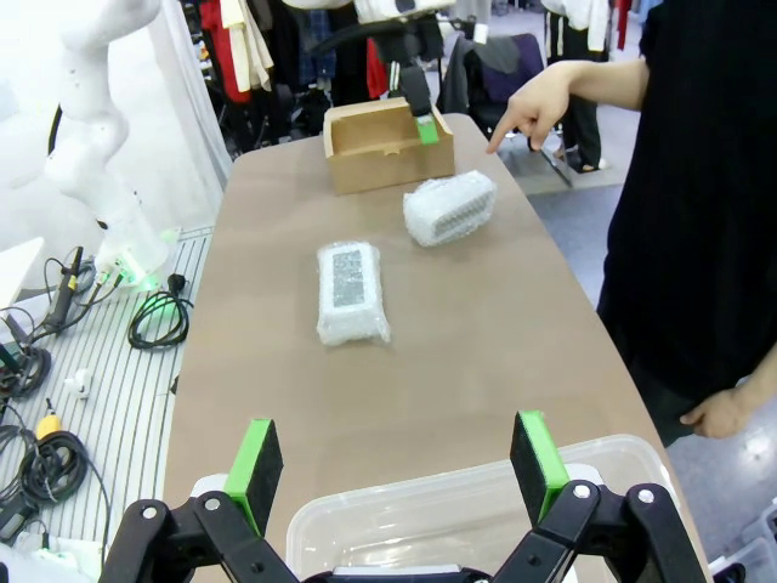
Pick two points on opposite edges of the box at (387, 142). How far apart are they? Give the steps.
Physical size ≈ 23.8 cm
Edges: (325, 153), (451, 132)
Size in the image = √((451 − 325)² + (153 − 132)²) = 128 px
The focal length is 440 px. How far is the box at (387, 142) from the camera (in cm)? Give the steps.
Distance from the camera = focal length × physical size ÷ size in the image = 440 × 23.8 ÷ 128 = 81.8 cm
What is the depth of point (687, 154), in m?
0.46
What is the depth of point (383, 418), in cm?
50.6
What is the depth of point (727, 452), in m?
1.16
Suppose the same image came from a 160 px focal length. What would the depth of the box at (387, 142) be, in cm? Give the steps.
Distance from the camera = focal length × physical size ÷ size in the image = 160 × 23.8 ÷ 128 = 29.8 cm
